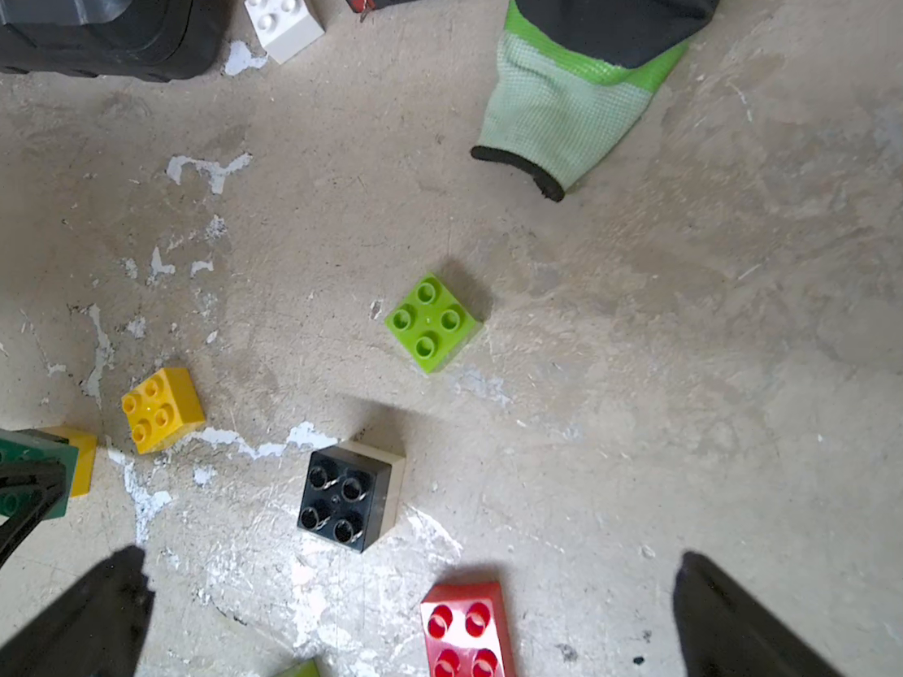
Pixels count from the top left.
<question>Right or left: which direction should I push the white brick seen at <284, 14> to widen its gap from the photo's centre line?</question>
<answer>left</answer>
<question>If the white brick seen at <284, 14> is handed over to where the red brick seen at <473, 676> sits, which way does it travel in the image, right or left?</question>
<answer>right</answer>
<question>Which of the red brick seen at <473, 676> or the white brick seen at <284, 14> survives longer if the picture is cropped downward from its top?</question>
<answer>the red brick</answer>
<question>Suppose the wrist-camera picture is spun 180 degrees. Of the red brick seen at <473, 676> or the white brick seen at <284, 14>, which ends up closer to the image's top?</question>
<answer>the red brick</answer>
